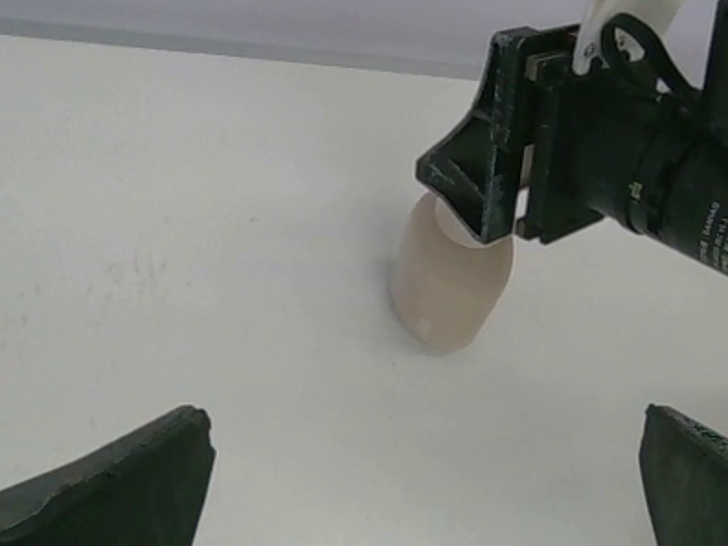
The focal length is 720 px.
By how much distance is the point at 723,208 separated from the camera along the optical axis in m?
0.267

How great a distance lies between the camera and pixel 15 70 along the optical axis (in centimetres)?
65.0

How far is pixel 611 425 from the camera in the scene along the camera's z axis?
1.850 feet

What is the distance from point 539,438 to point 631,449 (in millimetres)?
79

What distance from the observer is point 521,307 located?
606 millimetres

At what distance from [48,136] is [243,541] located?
0.367 meters

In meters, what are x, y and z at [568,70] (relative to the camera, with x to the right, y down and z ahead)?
(0.088, -0.086, 0.308)

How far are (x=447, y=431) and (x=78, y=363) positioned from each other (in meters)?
0.274

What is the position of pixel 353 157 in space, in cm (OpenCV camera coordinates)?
(-0.8, -10.2, 65.8)

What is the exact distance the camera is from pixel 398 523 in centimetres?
50.3

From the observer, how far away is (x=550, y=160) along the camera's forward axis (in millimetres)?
322

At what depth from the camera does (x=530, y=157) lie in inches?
13.29

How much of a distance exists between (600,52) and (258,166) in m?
0.384

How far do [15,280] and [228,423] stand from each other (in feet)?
0.630

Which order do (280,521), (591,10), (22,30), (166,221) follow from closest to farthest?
(591,10) < (280,521) < (166,221) < (22,30)

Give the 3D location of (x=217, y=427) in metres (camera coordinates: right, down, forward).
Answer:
(-0.104, 0.111, 0.520)

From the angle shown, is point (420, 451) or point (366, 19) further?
point (366, 19)

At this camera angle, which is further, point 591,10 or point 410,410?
point 410,410

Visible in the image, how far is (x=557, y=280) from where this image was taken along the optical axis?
625 mm

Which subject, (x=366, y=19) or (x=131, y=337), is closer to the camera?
(x=131, y=337)

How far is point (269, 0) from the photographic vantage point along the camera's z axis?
0.673 metres

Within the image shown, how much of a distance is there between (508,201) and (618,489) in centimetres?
30.5

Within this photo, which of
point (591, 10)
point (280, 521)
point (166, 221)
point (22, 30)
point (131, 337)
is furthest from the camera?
point (22, 30)
